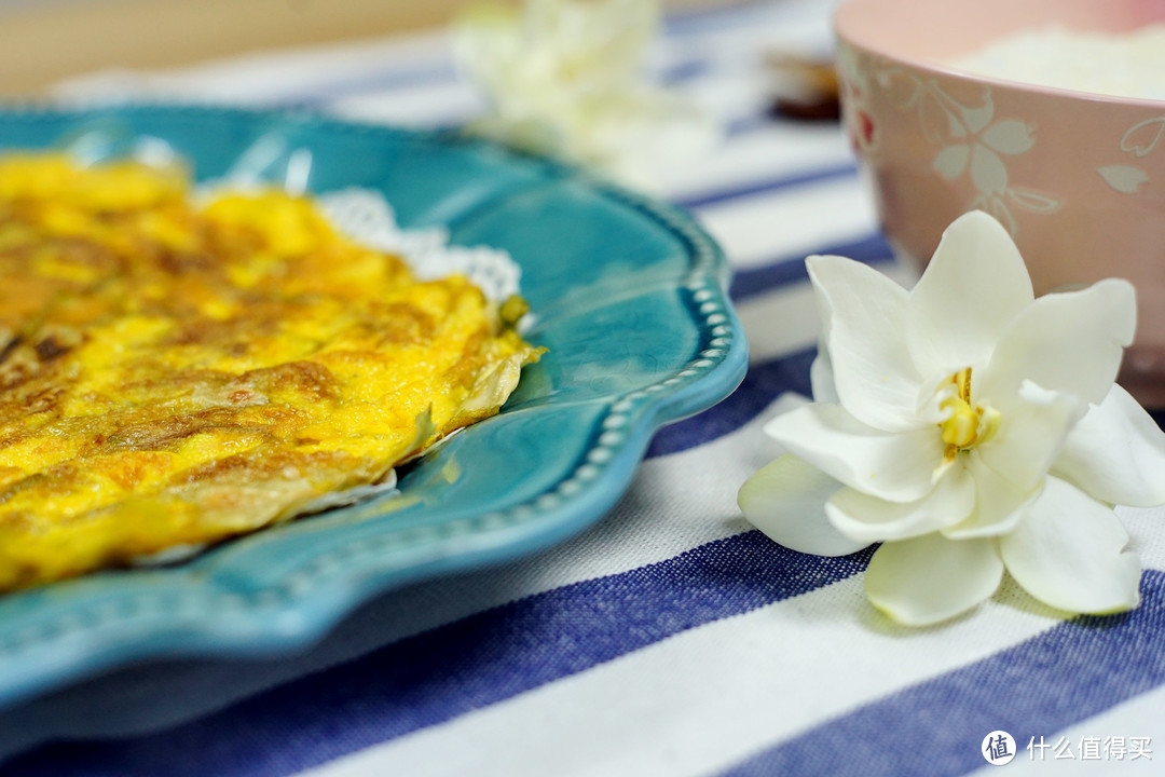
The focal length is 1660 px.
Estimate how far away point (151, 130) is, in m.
0.490
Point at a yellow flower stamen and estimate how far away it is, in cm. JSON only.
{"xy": [965, 419], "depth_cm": 31.5}
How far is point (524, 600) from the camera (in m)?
0.320
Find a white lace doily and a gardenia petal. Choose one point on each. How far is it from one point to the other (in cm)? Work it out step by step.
White lace doily: at (419, 243), depth ~ 43.0 cm
Gardenia petal: at (862, 451), depth ~ 31.5 cm
Offset across the image ~ 10.8 cm
Depth offset = 43.0 - 31.5 = 11.5 cm
Straight-line distance = sqrt(offset across the image**2 + depth offset**2) = sqrt(10.8**2 + 11.5**2) = 15.8 cm
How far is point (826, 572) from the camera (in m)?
0.325
